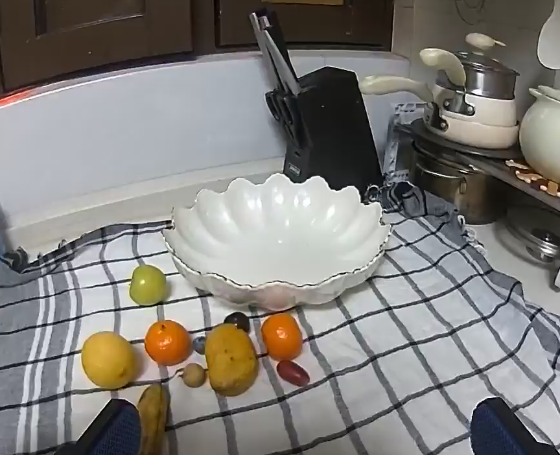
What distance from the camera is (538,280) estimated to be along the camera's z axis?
1.648 feet

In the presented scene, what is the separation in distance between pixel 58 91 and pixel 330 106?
42.4 cm

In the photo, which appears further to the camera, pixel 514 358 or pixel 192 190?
pixel 192 190

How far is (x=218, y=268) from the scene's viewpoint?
1.725ft

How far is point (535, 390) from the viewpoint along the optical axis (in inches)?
12.72

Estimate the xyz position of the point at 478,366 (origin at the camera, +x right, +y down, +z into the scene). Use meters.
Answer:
(0.210, 0.143, 0.367)

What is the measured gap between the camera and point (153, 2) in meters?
0.545

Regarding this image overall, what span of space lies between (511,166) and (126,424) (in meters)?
0.610

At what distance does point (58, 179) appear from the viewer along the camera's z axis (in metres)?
0.597

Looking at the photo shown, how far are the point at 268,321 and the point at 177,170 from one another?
1.271ft

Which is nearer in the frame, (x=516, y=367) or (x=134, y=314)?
(x=516, y=367)

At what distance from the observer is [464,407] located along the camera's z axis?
0.323 meters

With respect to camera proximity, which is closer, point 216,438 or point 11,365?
point 216,438

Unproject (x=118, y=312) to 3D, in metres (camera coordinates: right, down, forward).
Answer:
(-0.201, 0.100, 0.457)

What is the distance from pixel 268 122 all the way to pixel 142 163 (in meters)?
0.228

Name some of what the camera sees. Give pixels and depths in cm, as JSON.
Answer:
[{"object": "mango", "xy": [232, 359], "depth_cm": 35.0}, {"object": "lemon", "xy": [109, 359], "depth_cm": 33.5}, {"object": "green apple", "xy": [148, 284], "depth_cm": 44.9}, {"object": "checked cloth", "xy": [365, 422], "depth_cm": 31.8}, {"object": "white scalloped bowl", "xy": [277, 244], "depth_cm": 57.5}, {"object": "banana", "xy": [152, 432], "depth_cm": 29.0}]

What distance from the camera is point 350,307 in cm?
45.8

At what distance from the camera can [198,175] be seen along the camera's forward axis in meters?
0.690
